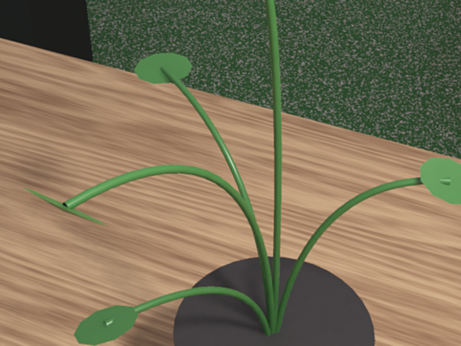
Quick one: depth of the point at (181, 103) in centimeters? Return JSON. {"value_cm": 89.2}
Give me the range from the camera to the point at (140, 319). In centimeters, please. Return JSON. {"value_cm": 67.8}
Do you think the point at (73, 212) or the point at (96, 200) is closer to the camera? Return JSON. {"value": "point at (73, 212)"}
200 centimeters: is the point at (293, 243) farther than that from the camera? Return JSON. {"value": false}
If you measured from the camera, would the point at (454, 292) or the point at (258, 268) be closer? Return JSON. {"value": "point at (258, 268)"}
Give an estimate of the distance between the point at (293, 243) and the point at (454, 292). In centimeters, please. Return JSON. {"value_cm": 13.9}
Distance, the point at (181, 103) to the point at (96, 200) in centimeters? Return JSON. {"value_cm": 16.3}
